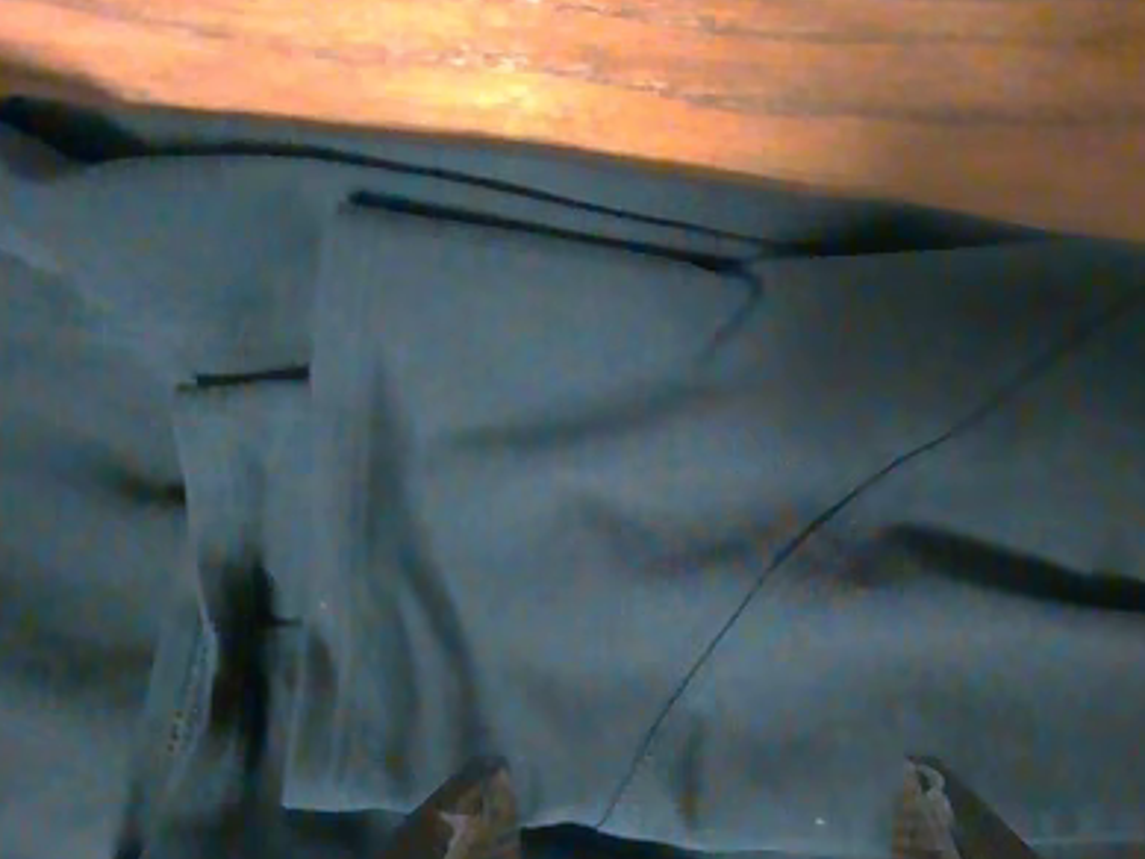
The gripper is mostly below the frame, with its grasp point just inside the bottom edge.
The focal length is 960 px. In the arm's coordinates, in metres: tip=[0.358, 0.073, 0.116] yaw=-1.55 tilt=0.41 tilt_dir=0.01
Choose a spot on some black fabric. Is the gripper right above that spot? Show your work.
Black fabric: at (351, 457)
Where the gripper would land: (705, 637)
Error right in the picture ≈ -0.071 m
Error up in the picture ≈ 0.036 m
Picture right, in the arm's axes = (cos(yaw), sin(yaw)) = (cos(-1.55), sin(-1.55)) = (0.021, -1.000)
Picture up, in the arm's axes = (-sin(yaw), cos(yaw)) = (1.000, 0.021)
Move = error right * picture right + error up * picture up = -0.071 * (0.021, -1.000) + 0.036 * (1.000, 0.021) = (0.035, 0.072) m
Target = tip + move = (0.358, 0.073) + (0.035, 0.072) = (0.393, 0.145) m
Distance to move = sqrt(0.035^2 + 0.072^2) = 0.080 m
Lined up (within 0.02 m)? 0.080 >= 0.02, so no
